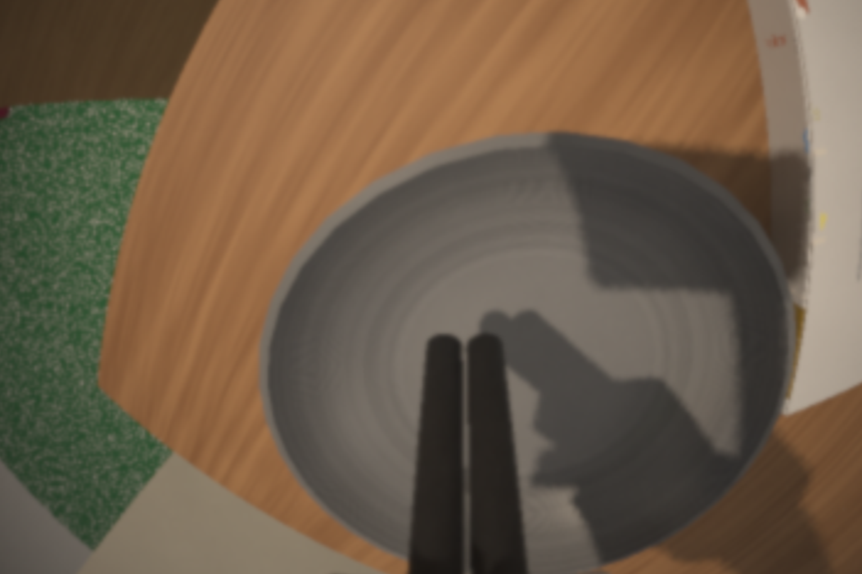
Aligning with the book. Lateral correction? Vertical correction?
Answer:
Correction is 0.125 m right and 0.062 m up.
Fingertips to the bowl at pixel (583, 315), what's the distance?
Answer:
My estimate: 0.046 m.
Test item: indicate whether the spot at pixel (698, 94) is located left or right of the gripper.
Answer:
From what I can see, right.
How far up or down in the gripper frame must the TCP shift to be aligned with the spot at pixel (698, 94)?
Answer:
That's 0.062 m up, gripper frame.
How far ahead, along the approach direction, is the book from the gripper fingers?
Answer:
Around 0.014 m forward.
